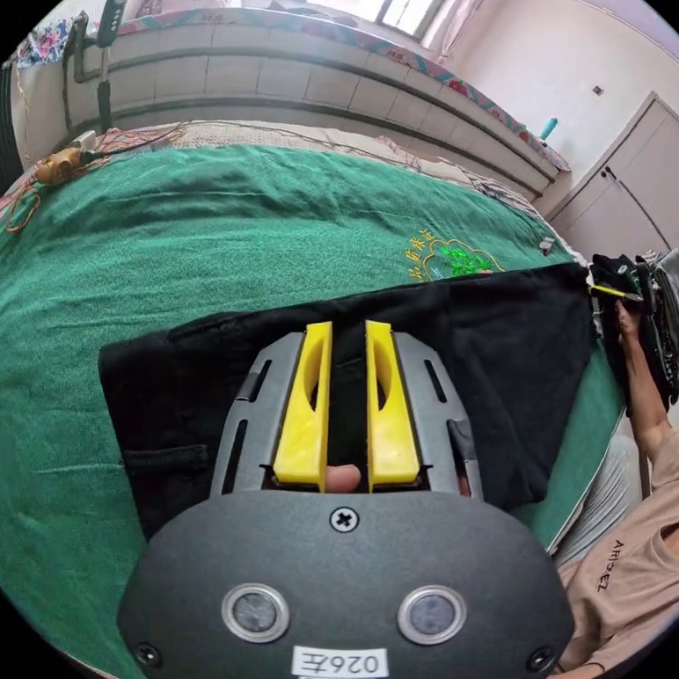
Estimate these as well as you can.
Along the viewing direction, how far away is pixel 294,315 in inches? Return JSON. Answer: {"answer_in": 7.2}
What's the depth to the black pants at 455,349 in inches? Return JSON. Answer: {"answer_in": 11.2}
Depth reading at the green blanket at 147,252 in inches? Return JSON. Answer: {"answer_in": 8.8}
Is pixel 191,410 in excess of 2.8 in from the lens? Return JSON. Answer: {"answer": true}
When you look at this photo, can you tell me which of the two, pixel 418,119 or pixel 221,136, is positioned farther away from the camera that took it? Return JSON. Answer: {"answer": "pixel 418,119"}
